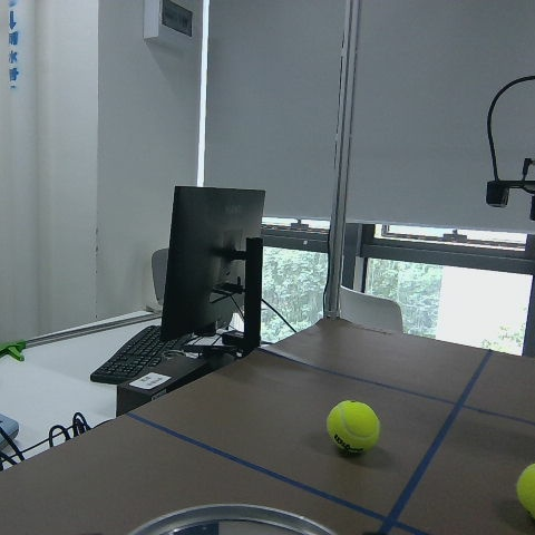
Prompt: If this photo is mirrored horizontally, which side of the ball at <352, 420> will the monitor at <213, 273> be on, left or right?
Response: right

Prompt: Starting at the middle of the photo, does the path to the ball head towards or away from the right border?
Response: towards

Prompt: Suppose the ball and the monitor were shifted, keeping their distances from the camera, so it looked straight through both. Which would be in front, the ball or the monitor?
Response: the ball

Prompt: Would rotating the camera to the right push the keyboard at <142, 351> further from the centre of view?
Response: yes

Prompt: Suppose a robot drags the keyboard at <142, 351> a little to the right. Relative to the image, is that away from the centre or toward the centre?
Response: toward the centre

